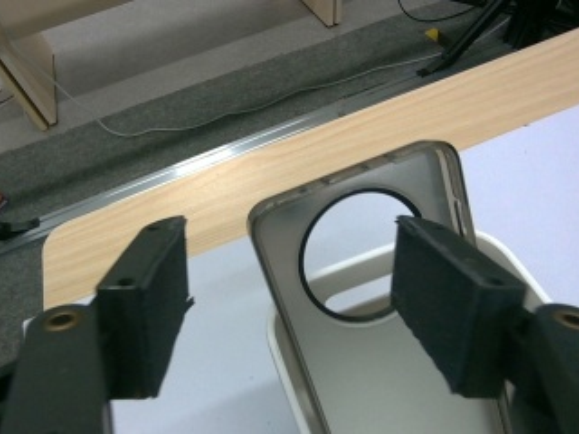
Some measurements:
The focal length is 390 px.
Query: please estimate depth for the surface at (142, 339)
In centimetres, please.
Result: 7.1cm
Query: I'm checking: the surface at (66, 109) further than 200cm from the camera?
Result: no
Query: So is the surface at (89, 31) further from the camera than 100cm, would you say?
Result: yes
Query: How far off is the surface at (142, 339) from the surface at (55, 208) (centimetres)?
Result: 135.9cm
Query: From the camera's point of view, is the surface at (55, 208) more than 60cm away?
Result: yes
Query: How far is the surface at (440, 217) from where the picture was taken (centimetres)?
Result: 14.9cm
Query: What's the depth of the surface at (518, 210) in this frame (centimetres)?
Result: 27.6cm
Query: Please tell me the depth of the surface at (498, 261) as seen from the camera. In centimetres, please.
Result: 15.0cm
